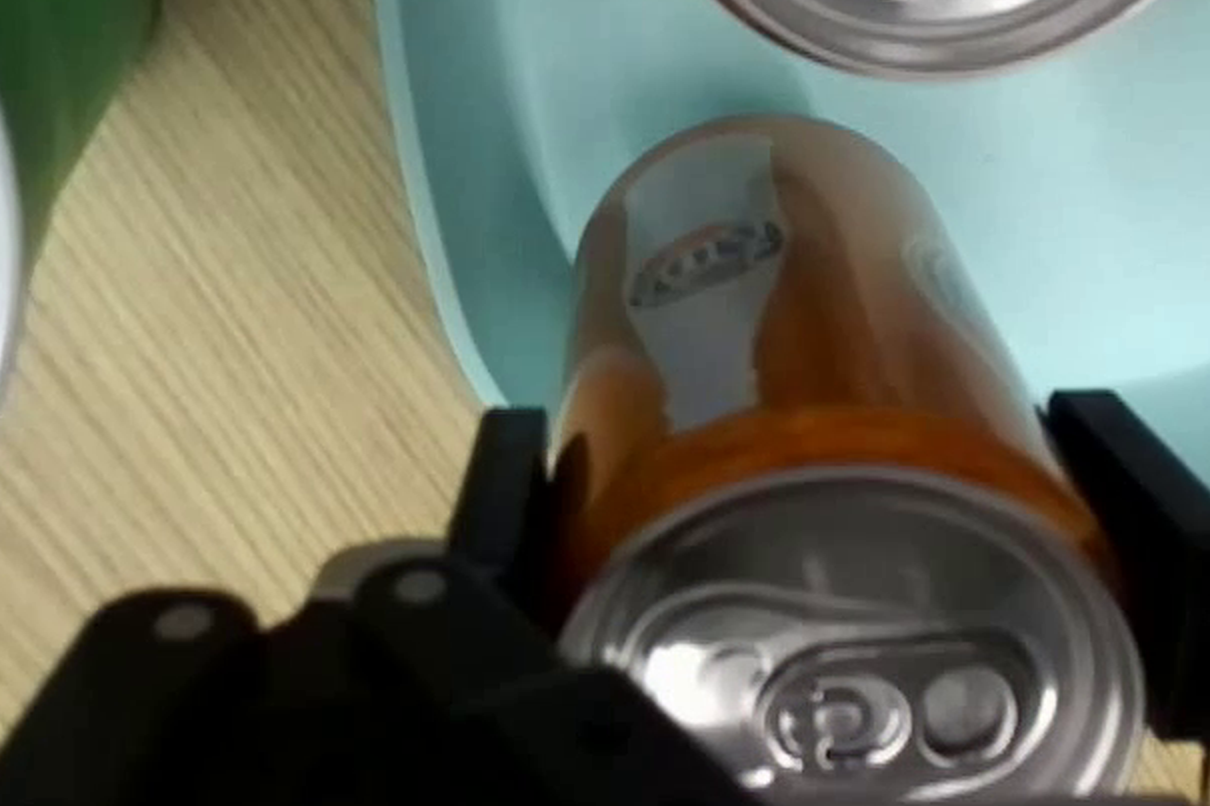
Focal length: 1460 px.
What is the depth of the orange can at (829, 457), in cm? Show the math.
True size ≈ 4.8 cm
Edge pixels: (554, 469), (1048, 449)
Size in pixels = √((1048 − 554)² + (469 − 449)²) = 494 px
Distance from the camera = focal length × true size / size in pixels = 1460 × 4.8 / 494 = 14.2 cm
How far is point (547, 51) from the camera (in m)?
0.242
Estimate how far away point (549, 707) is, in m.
0.095
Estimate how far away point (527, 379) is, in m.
0.242
